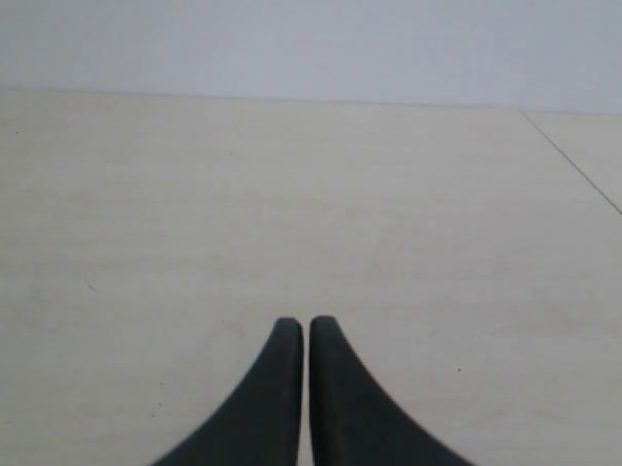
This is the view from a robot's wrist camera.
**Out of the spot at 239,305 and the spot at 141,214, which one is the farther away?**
the spot at 141,214

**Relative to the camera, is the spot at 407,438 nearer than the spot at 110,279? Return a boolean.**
true

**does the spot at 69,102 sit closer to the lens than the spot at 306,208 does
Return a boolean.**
false

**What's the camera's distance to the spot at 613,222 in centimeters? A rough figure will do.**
50 centimetres

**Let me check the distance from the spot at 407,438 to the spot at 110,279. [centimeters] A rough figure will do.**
34 centimetres

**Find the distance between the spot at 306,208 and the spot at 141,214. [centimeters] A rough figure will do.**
15 centimetres

